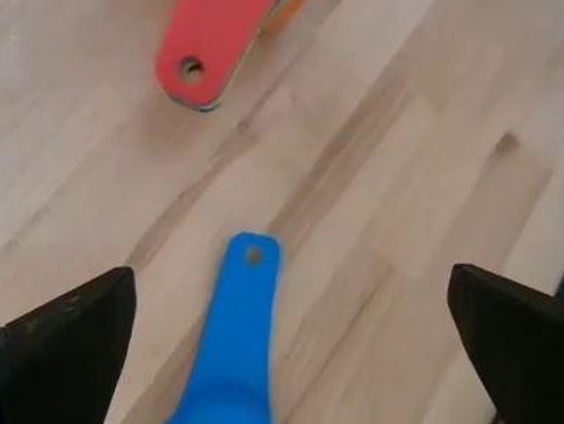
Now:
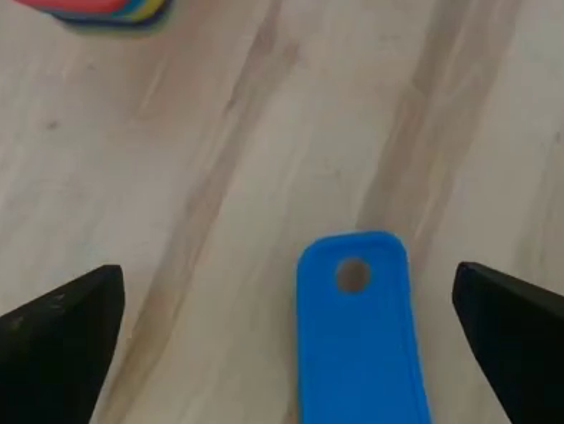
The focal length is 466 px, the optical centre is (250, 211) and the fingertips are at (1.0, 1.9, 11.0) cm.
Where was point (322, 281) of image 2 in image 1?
[239, 254]
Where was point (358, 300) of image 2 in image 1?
[253, 268]
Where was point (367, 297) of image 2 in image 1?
[258, 268]
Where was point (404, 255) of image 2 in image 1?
[281, 255]
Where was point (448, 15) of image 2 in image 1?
[336, 144]
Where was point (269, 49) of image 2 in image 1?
[244, 132]
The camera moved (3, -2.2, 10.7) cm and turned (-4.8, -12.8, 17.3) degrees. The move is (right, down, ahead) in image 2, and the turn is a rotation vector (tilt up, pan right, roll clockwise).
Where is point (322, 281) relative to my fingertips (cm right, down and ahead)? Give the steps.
In image 1: (239, 254)
Lens distortion: small
With the camera's turn undone = (239, 254) rotated by (4.8, 12.8, -17.3) degrees = (350, 201)
Shift in y = 201 - 281 = -80 px
Pixels from centre = 201 - 211 = -10 px
Depth = (focal length * move down - pixels from centre * move ahead) / shift = (466 * (-2.2) - (-10) * 10.7) / (-80) = (-1025.2 - (-107)) / (-80) = -918.2 / (-80) = 11.5 cm
Right of the camera = (x - centre x) * depth / focal length = (322 - 250) * 11.5 / 466 = 1.8 cm
Down from the camera = (y - centre y) * depth / focal length = (281 - 211) * 11.5 / 466 = 1.7 cm
From the fingertips = (right, down, depth) - fingertips = (1.8, 1.7, 11.5) - (1.0, 1.9, 11.0) = (0.8, -0.2, 0.5) cm
Between the fingers? maybe
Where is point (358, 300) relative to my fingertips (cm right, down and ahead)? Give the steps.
In image 1: (253, 268)
Lens distortion: small
With the camera's turn undone = (253, 268) rotated by (4.8, 12.8, -17.3) degrees = (369, 211)
Shift in y = 211 - 300 = -89 px
Pixels from centre = 211 - 211 = 0 px
Depth = (focal length * move down - pixels from centre * move ahead) / shift = (466 * (-2.2) - 0 * 10.7) / (-89) = (-1025.2 - 0) / (-89) = -1025.2 / (-89) = 11.5 cm
Right of the camera = (x - centre x) * depth / focal length = (358 - 250) * 11.5 / 466 = 2.7 cm
Down from the camera = (y - centre y) * depth / focal length = (300 - 211) * 11.5 / 466 = 2.2 cm
From the fingertips = (right, down, depth) - fingertips = (2.7, 2.2, 11.5) - (1.0, 1.9, 11.0) = (1.7, 0.3, 0.5) cm
Between the fingers? maybe
